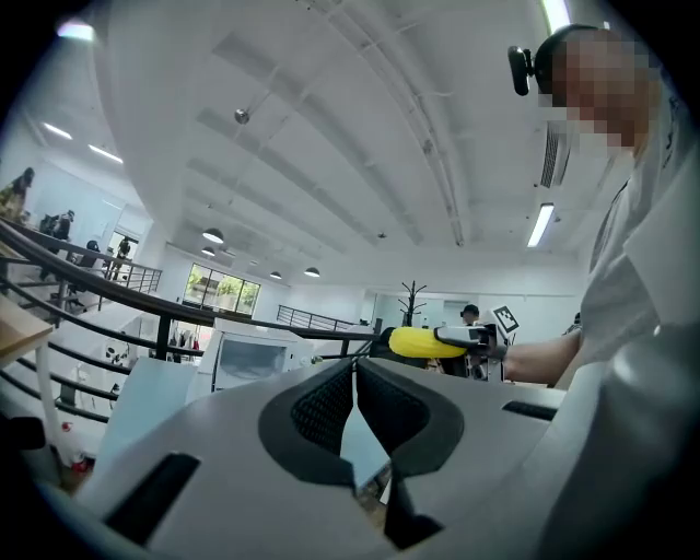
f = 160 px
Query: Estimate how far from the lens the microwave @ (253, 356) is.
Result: Approximately 0.770 metres
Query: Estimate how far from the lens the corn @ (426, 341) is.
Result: Approximately 0.243 metres
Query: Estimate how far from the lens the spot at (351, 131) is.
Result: Approximately 1.950 metres
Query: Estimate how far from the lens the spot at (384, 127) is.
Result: Approximately 1.773 metres
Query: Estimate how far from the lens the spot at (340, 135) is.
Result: Approximately 2.020 metres
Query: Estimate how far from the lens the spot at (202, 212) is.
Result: Approximately 4.168 metres
